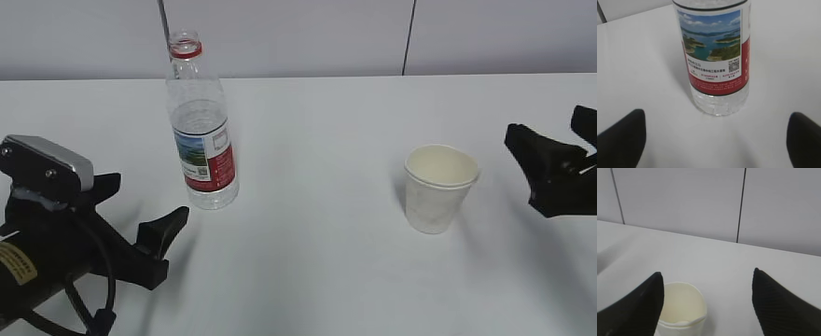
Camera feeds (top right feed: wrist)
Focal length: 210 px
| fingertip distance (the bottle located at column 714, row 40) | 65 mm |
